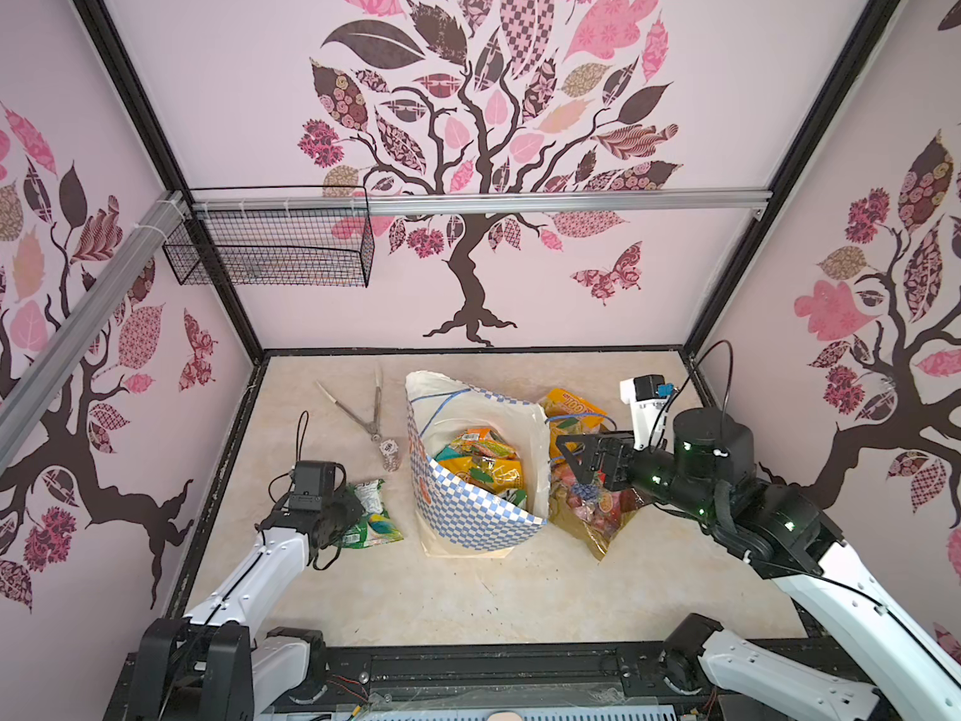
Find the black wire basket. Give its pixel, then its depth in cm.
(258, 249), 124.1 cm
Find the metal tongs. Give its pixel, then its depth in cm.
(374, 433), 106.1 cm
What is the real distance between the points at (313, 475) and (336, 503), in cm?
11.5
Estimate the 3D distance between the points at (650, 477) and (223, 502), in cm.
85.1
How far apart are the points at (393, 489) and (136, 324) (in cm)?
56.9
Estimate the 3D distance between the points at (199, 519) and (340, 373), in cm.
46.2
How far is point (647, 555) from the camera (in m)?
0.89
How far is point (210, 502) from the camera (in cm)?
102.4
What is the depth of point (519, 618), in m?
0.82
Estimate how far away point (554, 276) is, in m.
1.12
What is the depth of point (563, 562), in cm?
88.3
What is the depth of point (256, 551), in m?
0.56
